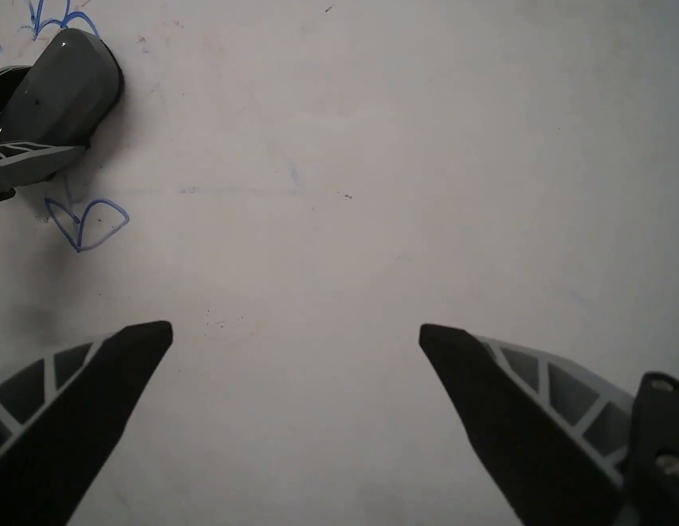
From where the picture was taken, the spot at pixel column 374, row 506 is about twenty-eight centimetres away.
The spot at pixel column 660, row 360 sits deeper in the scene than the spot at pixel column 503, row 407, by thirteen centimetres.
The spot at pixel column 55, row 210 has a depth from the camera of twenty-seven centimetres.
